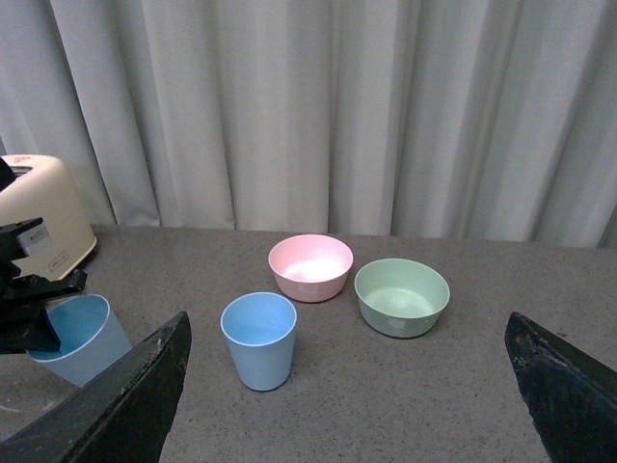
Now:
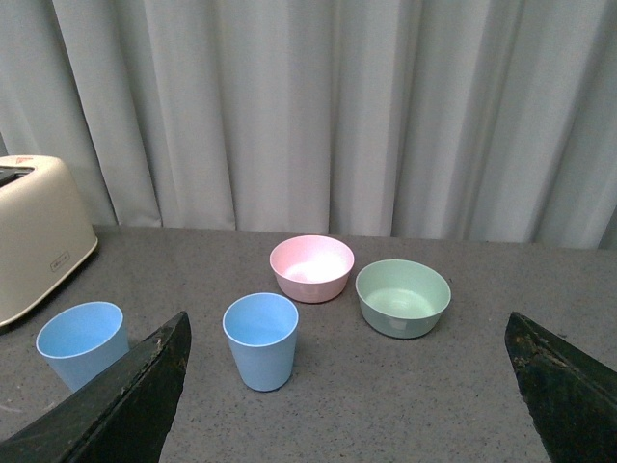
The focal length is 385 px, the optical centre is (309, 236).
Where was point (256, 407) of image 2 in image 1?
[255, 407]
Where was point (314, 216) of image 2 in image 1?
[313, 215]
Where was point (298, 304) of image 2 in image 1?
[296, 303]
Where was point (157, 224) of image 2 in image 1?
[156, 223]
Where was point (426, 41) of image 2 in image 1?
[425, 40]
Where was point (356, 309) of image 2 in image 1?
[355, 308]
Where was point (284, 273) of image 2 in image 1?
[283, 272]
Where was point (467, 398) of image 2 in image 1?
[465, 398]
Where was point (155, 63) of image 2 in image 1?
[153, 62]
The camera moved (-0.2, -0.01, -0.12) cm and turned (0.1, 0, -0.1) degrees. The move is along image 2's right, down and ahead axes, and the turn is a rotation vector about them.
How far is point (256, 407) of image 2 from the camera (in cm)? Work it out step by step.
In image 1: (255, 407)
Lens distortion: small
Corrected for the turn = (255, 407) rotated by (-0.1, 0, 0.1) degrees = (255, 408)
Disparity in x = 255 - 256 = -1 px, too small to triangulate
Depth by eye ~ 39.6 cm
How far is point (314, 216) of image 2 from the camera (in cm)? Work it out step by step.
In image 1: (313, 215)
Lens distortion: small
Corrected for the turn = (313, 215) rotated by (-0.1, 0, 0.1) degrees = (313, 216)
Disparity in x = 313 - 314 = -1 px, too small to triangulate
Depth by eye ~ 69.7 cm
